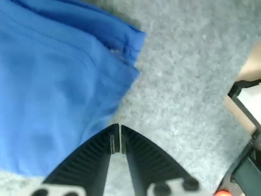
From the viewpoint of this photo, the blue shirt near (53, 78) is 136 millimeters away.
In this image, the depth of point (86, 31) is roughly 121 millimeters.
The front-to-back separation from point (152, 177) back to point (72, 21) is 34 millimeters.
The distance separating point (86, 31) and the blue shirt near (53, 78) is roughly 43 millimeters.
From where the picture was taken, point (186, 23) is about 134 millimeters away.
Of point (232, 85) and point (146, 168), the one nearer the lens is point (146, 168).
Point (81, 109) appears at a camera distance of 148 millimeters.
